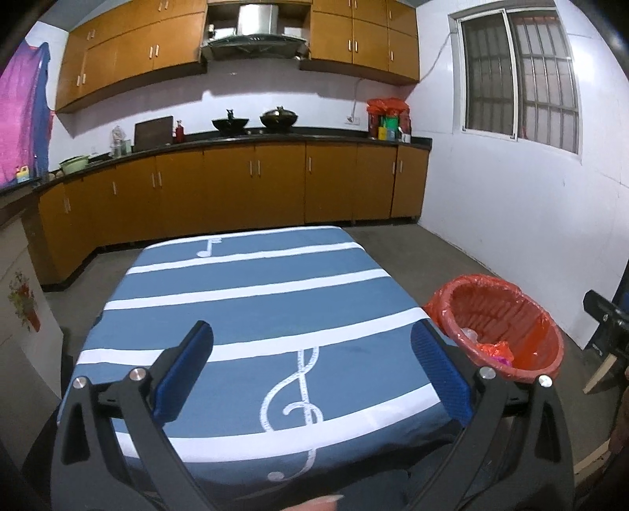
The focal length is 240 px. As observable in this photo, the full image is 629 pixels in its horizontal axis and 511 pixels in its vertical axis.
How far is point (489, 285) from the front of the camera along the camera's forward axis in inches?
16.46

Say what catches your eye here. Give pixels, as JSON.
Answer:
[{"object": "barred window", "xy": [518, 79]}]

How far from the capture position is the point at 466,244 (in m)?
1.665

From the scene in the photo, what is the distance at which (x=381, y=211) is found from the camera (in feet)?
6.825

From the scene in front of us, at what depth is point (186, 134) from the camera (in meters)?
1.792

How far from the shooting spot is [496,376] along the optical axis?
60 millimetres

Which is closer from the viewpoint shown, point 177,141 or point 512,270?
point 512,270

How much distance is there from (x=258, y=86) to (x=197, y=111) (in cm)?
59.7

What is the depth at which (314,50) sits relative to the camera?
4.761ft

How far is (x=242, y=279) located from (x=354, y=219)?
5.656 ft

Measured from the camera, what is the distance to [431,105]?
1.728 metres

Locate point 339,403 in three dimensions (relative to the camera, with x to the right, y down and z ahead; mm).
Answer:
(27, 154, 219)

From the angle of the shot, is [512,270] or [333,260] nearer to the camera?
[333,260]

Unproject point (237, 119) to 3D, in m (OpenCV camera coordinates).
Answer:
(-0.588, -1.070, 1.592)

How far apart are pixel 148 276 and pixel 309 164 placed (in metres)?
1.537

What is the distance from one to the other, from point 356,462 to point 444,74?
8.109 ft

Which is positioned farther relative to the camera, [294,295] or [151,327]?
[294,295]

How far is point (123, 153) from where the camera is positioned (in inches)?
59.97
